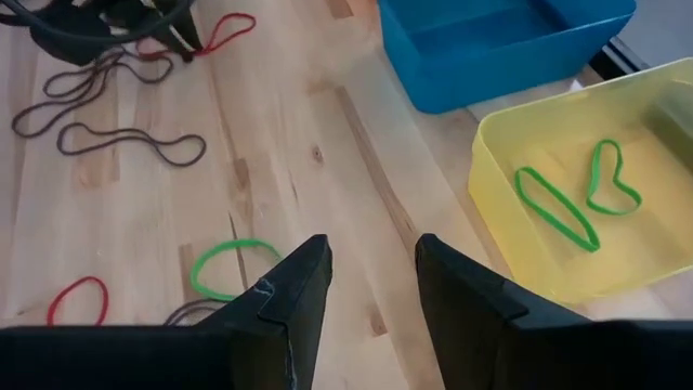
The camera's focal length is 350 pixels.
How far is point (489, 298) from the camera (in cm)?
6.7
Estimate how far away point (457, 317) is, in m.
0.08
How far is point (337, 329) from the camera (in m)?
0.24
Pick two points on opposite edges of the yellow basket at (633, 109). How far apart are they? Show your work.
True span ≈ 13.8 cm
Edge pixels: (572, 93), (627, 288)
Span in pixels = √((627 - 572)² + (288 - 93)²) = 203 px
